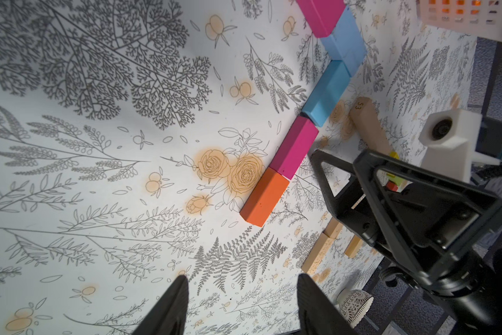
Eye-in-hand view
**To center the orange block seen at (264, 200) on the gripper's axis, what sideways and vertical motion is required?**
Move 2.7 cm to the right and 3.2 cm down.

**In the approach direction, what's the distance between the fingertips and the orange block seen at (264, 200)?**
Approx. 11.3 cm.

